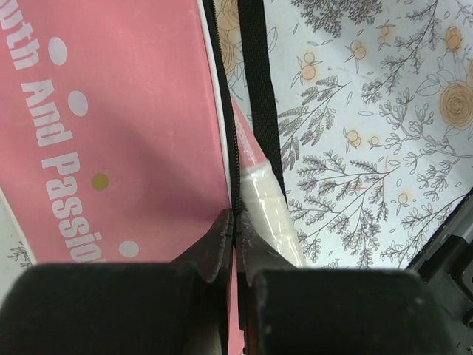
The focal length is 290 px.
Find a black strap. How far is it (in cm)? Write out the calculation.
Position in the image: (252, 18)
Edge pixels: (250, 100), (274, 97)
Span in pixels = sqrt((274 - 250)**2 + (100 - 97)**2) = 24 px
Physical span ~ 1.8 cm
Distance = focal length * physical span / span in pixels = 290 * 1.8 / 24 = 21.8 cm
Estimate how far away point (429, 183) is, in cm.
24.3
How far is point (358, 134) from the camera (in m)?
0.226
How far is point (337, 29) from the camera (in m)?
0.220
